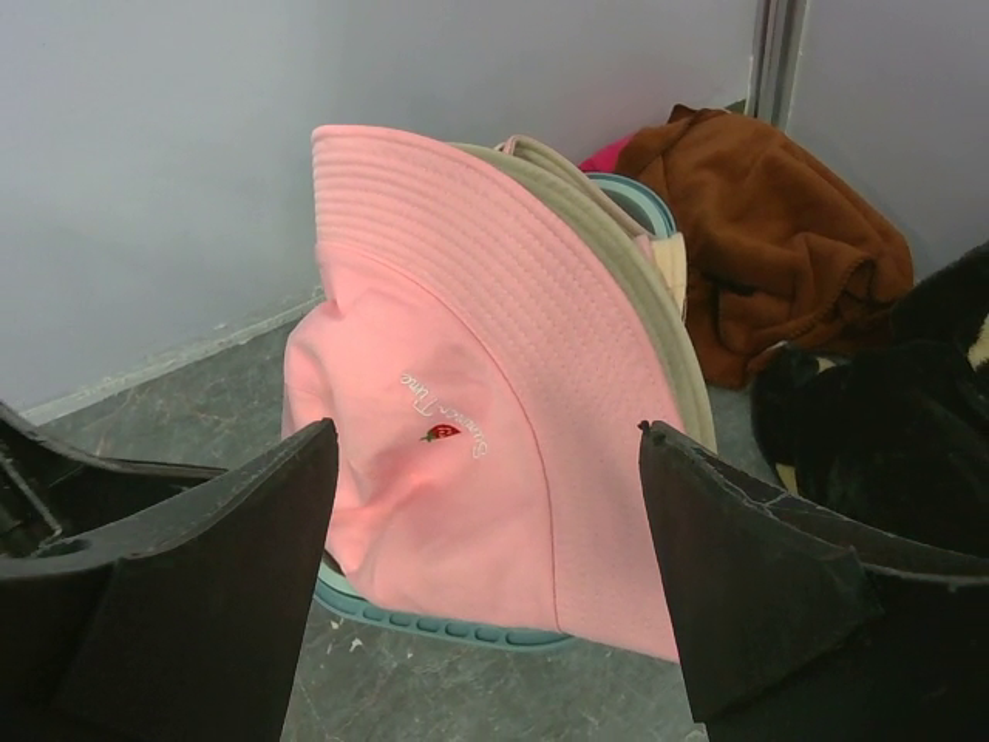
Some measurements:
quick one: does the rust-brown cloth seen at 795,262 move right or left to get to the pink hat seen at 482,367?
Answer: Left
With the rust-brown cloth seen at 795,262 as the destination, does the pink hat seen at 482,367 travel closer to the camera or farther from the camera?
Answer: Farther
